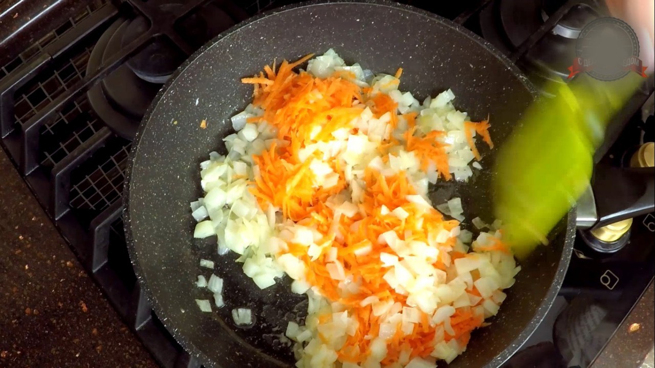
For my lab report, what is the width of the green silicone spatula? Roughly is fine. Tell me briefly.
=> It's about 5 centimetres across.
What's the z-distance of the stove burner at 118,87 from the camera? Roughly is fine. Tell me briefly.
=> The stove burner at 118,87 sits about 39 centimetres away.
